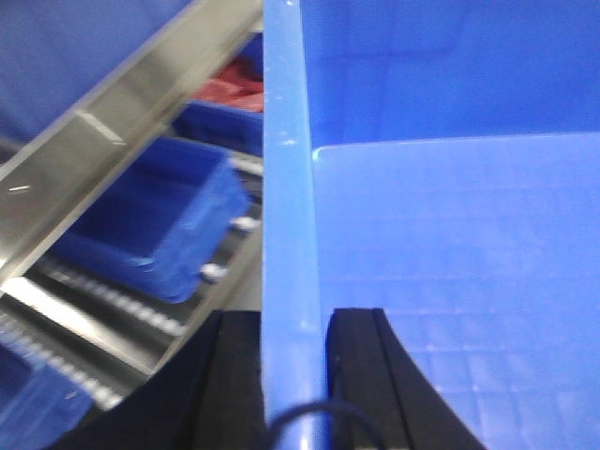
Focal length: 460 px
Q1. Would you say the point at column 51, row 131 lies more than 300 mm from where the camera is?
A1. Yep.

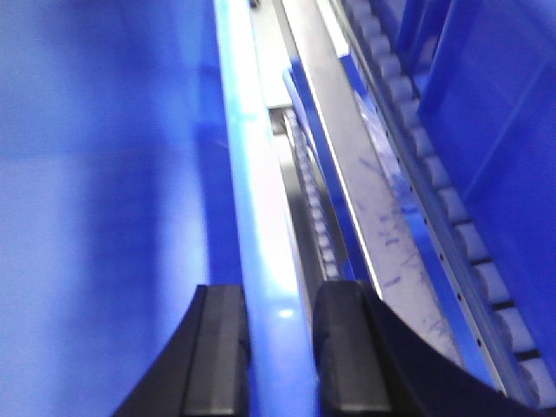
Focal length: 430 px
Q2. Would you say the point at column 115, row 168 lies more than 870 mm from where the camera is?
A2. Nope.

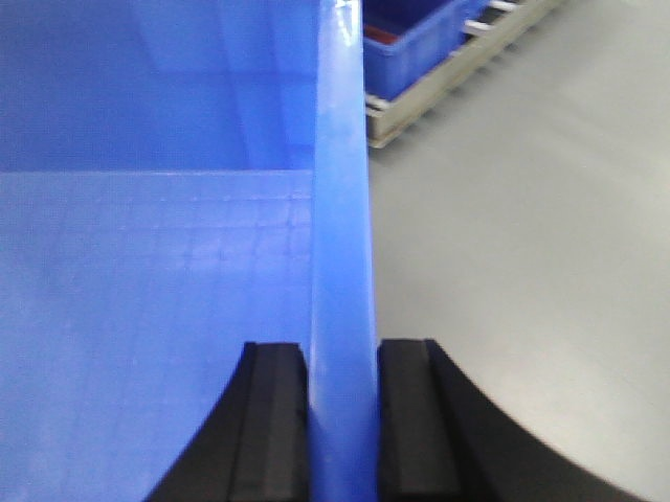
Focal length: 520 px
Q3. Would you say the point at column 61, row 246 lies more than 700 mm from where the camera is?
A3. Nope.

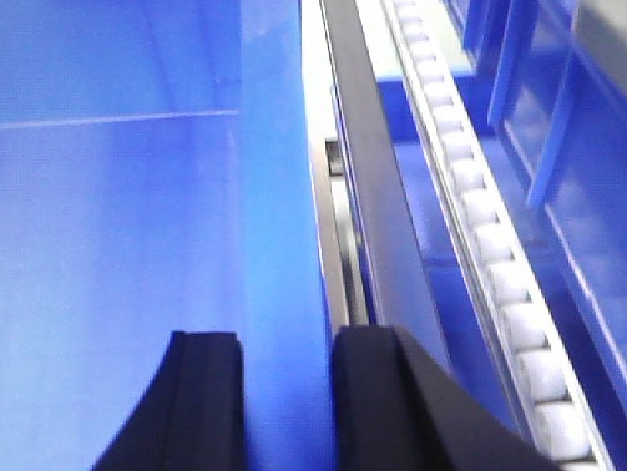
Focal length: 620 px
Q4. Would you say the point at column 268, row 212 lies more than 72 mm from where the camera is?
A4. Yep.

